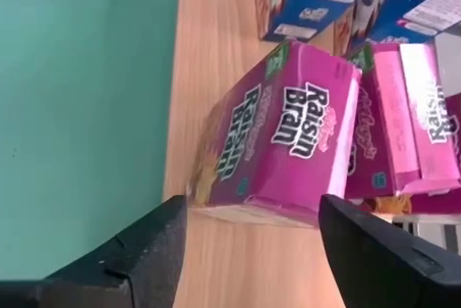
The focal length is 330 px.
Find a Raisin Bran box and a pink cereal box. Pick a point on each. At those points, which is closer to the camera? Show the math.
Raisin Bran box: at (274, 149), depth ≈ 12.0 cm
Pink cereal box: at (402, 158), depth ≈ 14.3 cm
Comparison: 12.0 < 14.3
Closer: Raisin Bran box
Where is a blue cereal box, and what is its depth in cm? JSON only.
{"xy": [411, 5], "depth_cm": 21.6}
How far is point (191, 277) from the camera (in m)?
0.22
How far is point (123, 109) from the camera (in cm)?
27.0
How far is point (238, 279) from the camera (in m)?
0.23
